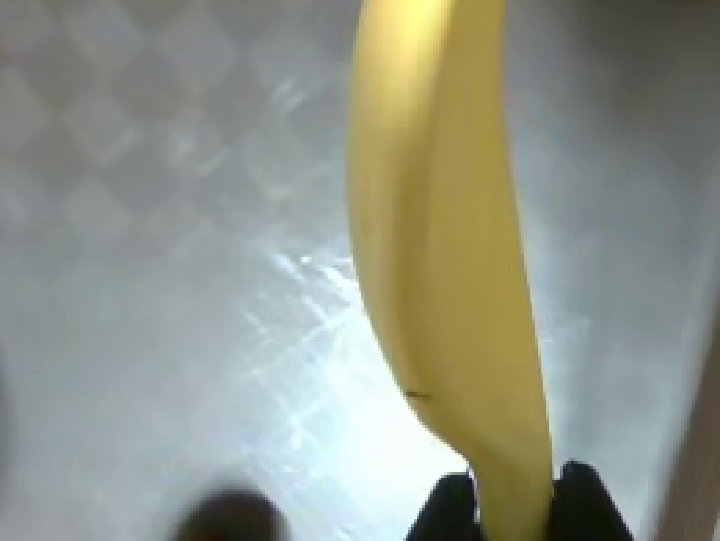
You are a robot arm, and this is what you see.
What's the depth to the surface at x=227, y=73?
~16.6 centimetres
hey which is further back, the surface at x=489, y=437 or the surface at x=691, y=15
the surface at x=691, y=15
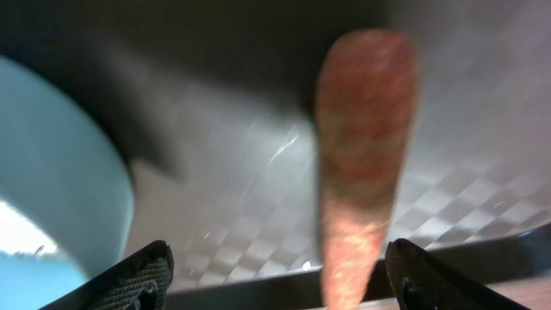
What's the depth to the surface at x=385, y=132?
~6.9 centimetres
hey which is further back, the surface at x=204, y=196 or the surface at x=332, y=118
the surface at x=204, y=196
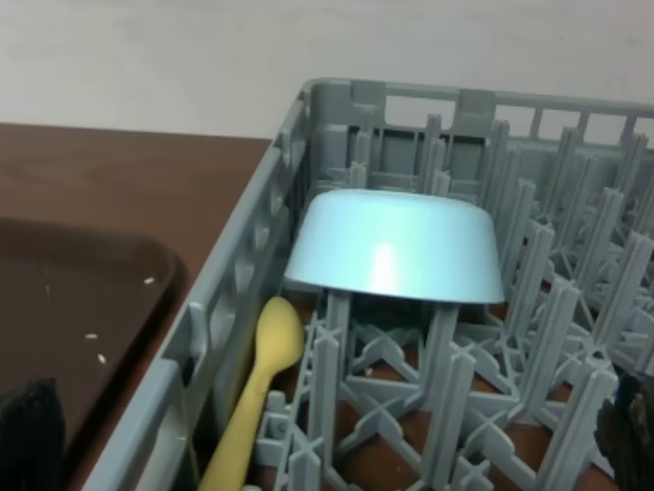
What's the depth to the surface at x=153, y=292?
~38.1 centimetres
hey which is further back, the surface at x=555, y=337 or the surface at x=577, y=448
the surface at x=555, y=337
